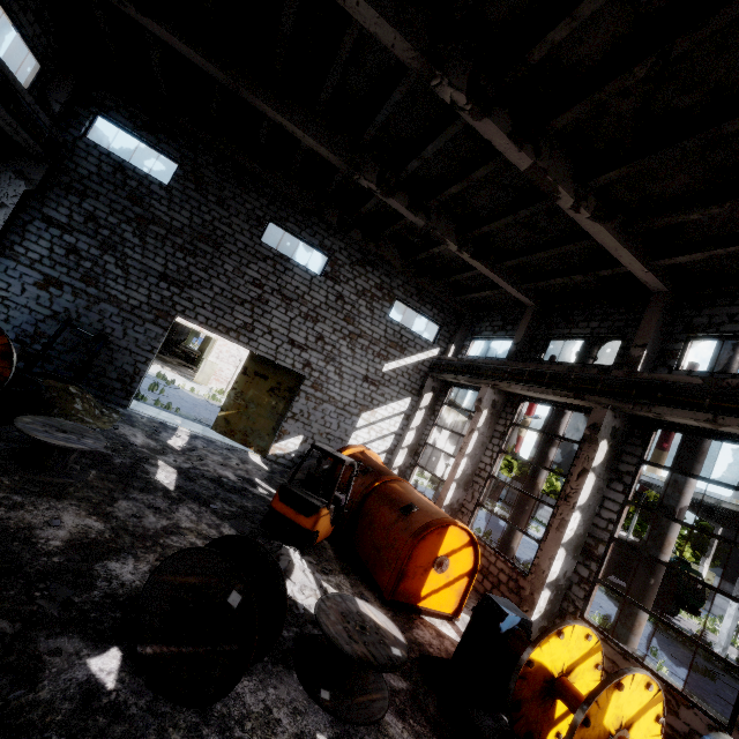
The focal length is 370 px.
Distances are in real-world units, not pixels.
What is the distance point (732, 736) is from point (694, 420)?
5428mm

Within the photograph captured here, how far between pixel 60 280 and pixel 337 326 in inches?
390

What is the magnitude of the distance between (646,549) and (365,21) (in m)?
13.1

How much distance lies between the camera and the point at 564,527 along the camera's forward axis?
9.36 meters

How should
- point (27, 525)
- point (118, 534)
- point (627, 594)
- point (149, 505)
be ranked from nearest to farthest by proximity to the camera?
point (27, 525), point (118, 534), point (149, 505), point (627, 594)

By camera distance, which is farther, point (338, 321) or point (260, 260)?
point (338, 321)

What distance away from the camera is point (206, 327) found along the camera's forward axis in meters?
14.4

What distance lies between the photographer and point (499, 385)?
1337 centimetres

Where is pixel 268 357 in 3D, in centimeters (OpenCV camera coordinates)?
(-418, -50, 1530)

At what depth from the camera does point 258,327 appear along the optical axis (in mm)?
15062

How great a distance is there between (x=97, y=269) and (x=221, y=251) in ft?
13.7

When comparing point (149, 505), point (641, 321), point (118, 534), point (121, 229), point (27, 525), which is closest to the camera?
point (27, 525)

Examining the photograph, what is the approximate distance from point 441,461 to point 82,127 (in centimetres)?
3725

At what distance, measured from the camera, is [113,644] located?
14.2 ft

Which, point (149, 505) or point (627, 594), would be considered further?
point (627, 594)

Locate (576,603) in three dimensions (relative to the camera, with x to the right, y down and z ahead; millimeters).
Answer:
(5101, 5755, 9094)

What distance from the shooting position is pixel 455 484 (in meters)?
13.5

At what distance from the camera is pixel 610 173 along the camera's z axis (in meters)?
7.99

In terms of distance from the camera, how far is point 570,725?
4.58 m

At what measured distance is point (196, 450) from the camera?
12633mm

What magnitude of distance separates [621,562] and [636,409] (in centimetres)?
2755

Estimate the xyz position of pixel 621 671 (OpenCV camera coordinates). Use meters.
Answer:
(3.32, 3.97, 4.86)
